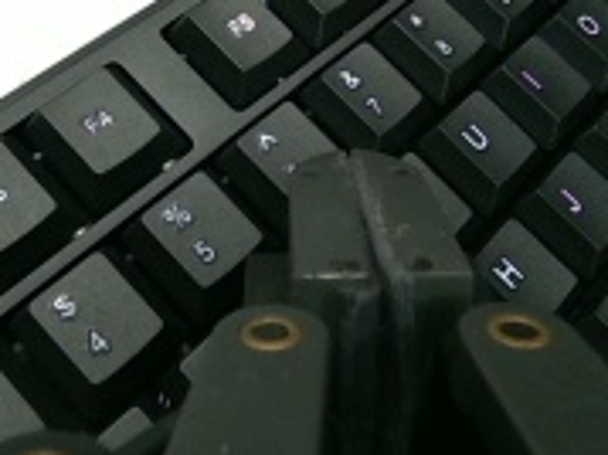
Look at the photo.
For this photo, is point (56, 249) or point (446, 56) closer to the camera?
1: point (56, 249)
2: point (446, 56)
1

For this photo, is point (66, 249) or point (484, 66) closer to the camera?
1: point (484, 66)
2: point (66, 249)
2

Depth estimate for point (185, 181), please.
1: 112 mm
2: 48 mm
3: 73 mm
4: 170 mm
1

